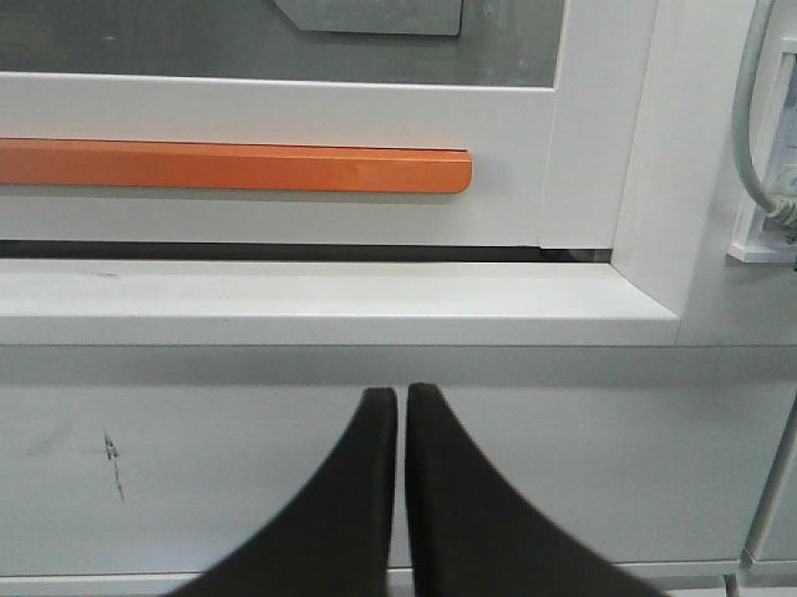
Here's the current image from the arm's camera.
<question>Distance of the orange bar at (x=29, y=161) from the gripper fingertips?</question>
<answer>~35 centimetres</answer>
